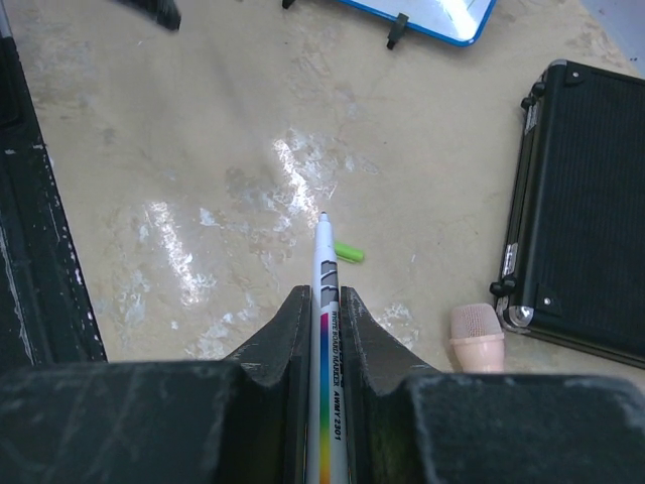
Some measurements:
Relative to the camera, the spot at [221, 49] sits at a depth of 493 mm.
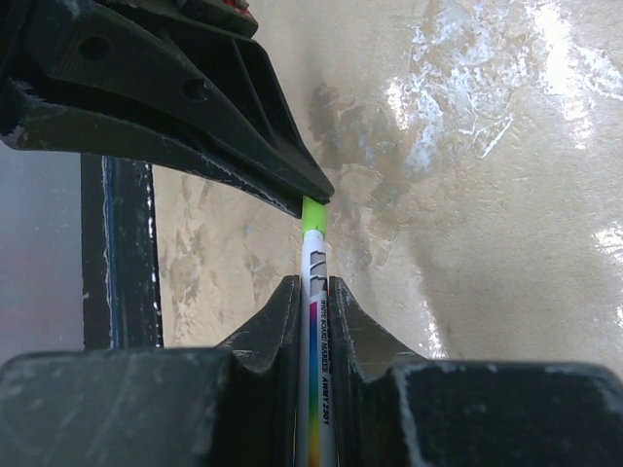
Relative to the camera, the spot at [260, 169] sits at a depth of 160 mm.
